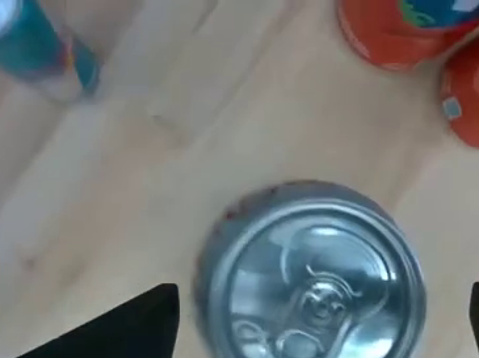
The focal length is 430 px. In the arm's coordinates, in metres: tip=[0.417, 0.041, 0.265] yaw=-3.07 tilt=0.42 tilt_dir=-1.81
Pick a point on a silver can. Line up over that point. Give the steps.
Silver can: pixel (312, 315)
Going straight down, the gripper lands at: (295, 283)
Gap right in the picture ≈ 0.008 m
Gap up in the picture ≈ -0.014 m
Picture right, in the arm's axes = (cos(yaw), sin(yaw)) = (cos(-3.07), sin(-3.07)) = (-0.997, -0.072)
Picture up, in the arm's axes = (-sin(yaw), cos(yaw)) = (0.072, -0.997)
Move = gap right × picture right + gap up × picture up = 0.008 × (-0.997, -0.072) + (-0.014) × (0.072, -0.997) = (-0.009, 0.013) m
New position = tip + move = (0.417, 0.041) + (-0.009, 0.013) = (0.408, 0.054) m
Distance to move = √((-0.009)² + 0.013²) = 0.016 m
Lined up to begin with (within 0.02 m)? 0.016 < 0.02, so yes
